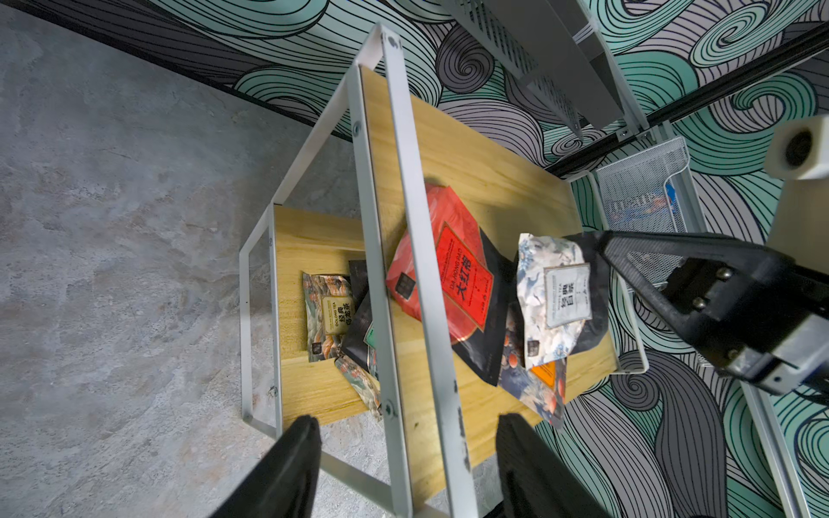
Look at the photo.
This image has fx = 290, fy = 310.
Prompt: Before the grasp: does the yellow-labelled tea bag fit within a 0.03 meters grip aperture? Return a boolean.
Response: false

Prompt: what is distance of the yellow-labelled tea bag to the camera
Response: around 0.29 meters

